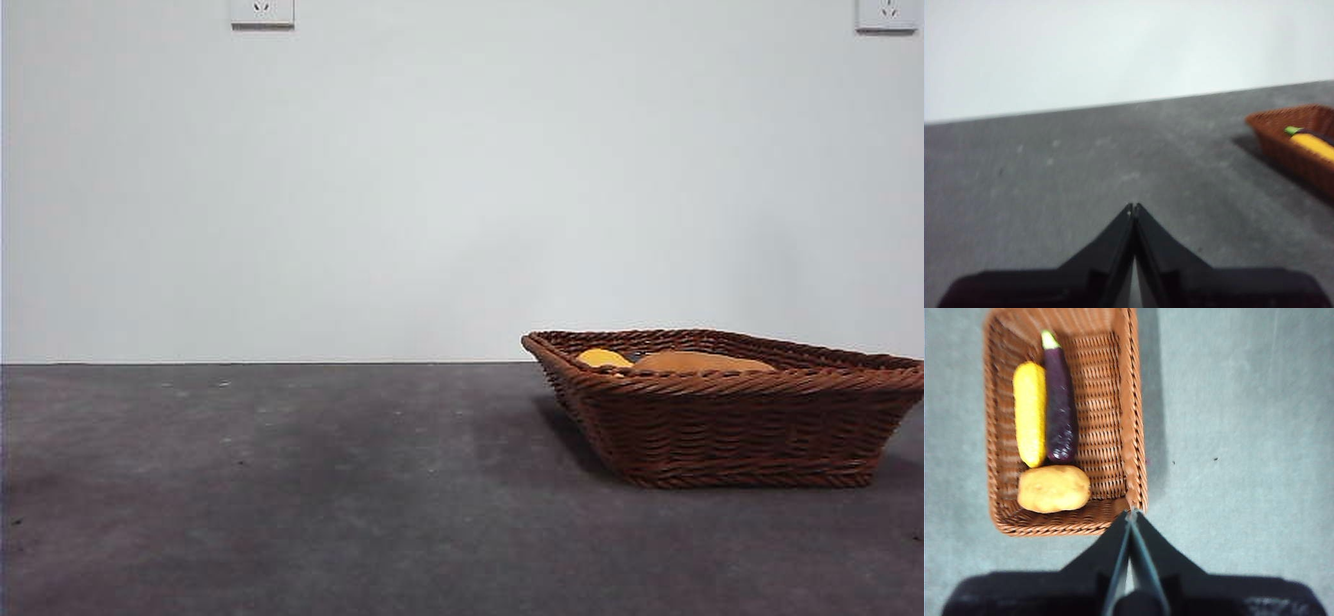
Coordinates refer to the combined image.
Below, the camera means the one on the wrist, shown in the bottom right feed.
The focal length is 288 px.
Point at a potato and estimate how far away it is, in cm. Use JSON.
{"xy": [1053, 488], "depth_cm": 32.3}
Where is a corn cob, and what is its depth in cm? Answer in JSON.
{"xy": [1031, 414], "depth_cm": 34.3}
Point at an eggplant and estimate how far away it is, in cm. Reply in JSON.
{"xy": [1058, 404], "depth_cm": 34.7}
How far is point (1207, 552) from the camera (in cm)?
36.4
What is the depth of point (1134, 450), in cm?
31.6
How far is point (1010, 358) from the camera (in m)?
0.365
